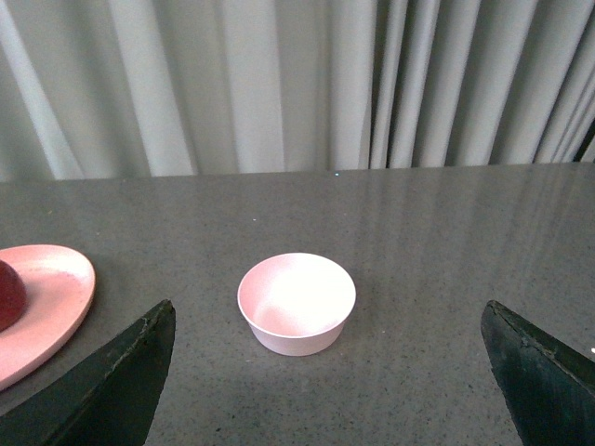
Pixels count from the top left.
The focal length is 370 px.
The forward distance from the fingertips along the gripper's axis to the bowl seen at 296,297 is 10.4 in.
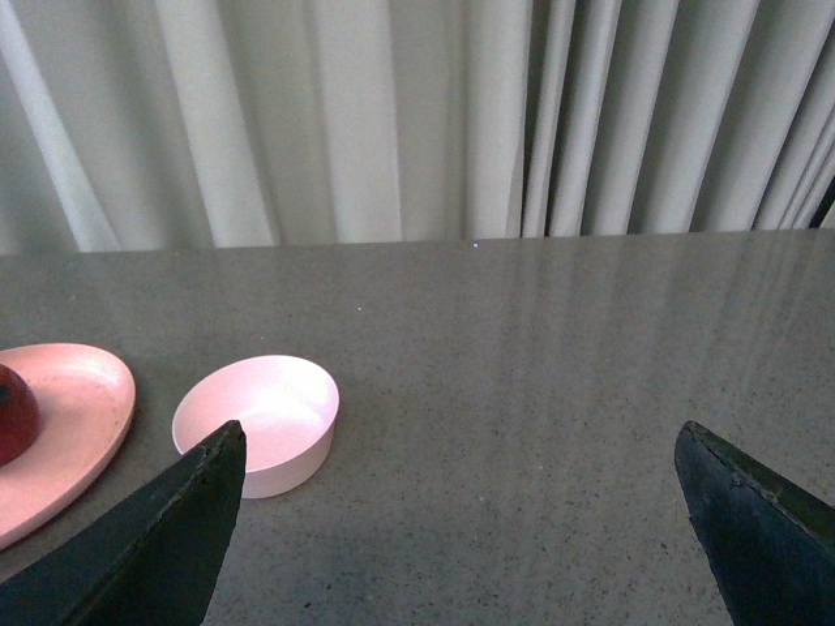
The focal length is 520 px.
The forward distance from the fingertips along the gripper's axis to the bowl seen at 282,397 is 11.0 in.
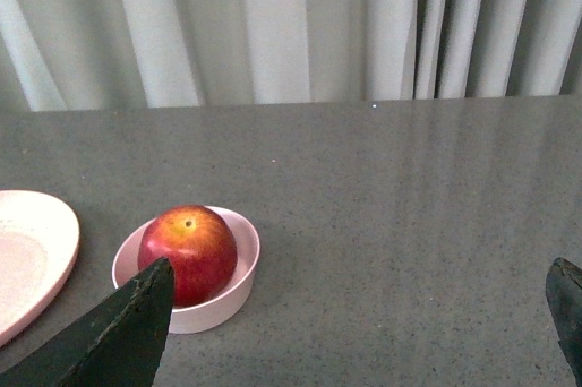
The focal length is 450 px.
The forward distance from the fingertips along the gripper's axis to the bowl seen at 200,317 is 6.8 in.
